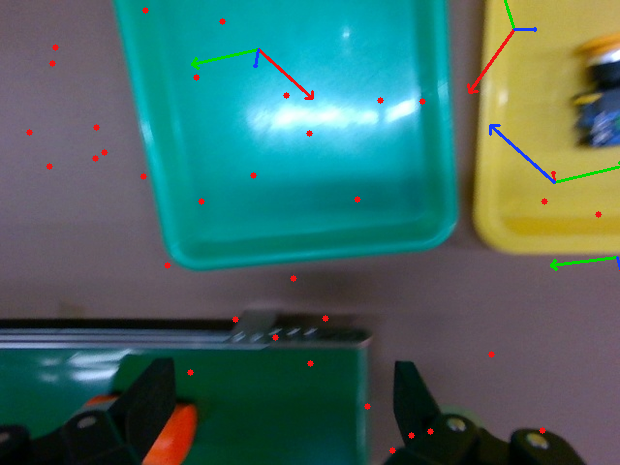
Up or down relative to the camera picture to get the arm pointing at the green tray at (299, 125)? Shift up.
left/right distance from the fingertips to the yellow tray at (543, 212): Just about 209 millimeters to the right.
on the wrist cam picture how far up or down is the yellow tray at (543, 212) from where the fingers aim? Offset is 60 millimeters up.
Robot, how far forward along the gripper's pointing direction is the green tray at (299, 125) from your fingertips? Looks like 175 millimeters.
